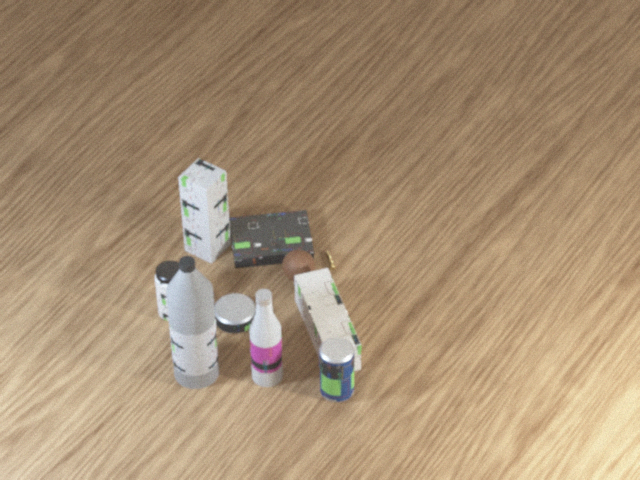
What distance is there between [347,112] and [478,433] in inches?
37.61

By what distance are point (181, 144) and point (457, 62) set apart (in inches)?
26.73

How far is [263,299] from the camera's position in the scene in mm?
3602

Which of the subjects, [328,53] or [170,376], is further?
[328,53]

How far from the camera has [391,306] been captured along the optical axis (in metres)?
3.90

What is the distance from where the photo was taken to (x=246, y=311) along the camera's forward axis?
384.8cm

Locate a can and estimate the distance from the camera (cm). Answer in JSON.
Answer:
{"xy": [336, 369], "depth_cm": 365.1}

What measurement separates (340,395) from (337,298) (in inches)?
8.42

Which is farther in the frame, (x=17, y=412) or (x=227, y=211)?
(x=227, y=211)

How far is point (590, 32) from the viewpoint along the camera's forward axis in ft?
14.80

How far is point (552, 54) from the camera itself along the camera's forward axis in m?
4.46

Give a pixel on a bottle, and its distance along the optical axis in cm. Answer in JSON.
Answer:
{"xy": [192, 326], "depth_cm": 362.4}

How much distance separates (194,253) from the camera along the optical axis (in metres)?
4.00

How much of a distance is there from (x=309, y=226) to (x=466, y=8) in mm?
845

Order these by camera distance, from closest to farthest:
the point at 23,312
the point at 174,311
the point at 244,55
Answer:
1. the point at 174,311
2. the point at 23,312
3. the point at 244,55

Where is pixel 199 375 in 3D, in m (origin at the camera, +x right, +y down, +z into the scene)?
(-0.233, 0.262, 3.725)

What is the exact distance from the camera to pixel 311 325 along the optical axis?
3.80 metres

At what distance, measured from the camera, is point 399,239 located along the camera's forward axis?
403.5 centimetres

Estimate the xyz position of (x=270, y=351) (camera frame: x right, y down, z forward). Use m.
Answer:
(-0.094, 0.213, 3.682)
